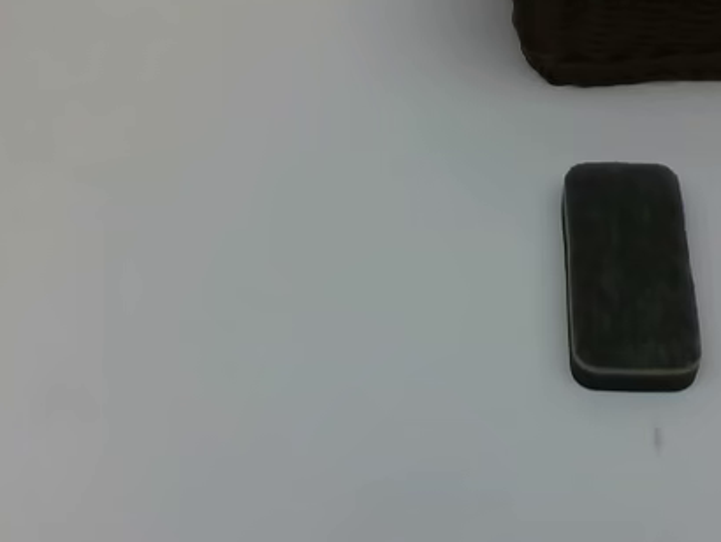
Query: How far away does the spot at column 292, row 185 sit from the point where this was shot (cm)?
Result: 49.6 cm
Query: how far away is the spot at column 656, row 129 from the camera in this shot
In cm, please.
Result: 50.3 cm
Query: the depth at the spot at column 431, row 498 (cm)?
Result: 39.6 cm
